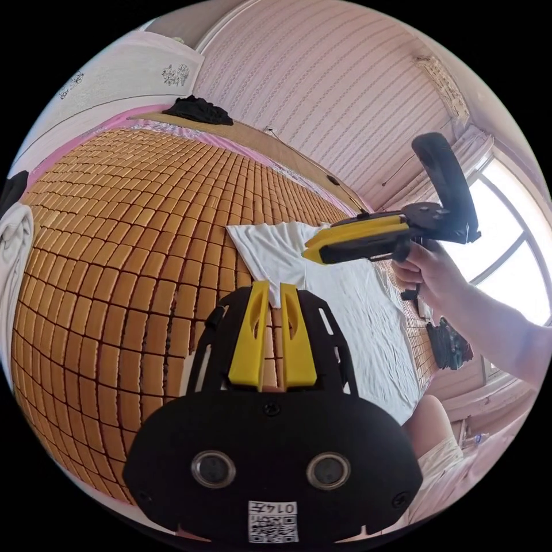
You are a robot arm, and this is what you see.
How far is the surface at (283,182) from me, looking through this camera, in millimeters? 531
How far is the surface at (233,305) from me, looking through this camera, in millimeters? 93
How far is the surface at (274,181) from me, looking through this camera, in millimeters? 487
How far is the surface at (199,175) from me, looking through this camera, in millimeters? 295
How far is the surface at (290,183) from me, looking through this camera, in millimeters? 567
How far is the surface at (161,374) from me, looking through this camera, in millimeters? 114
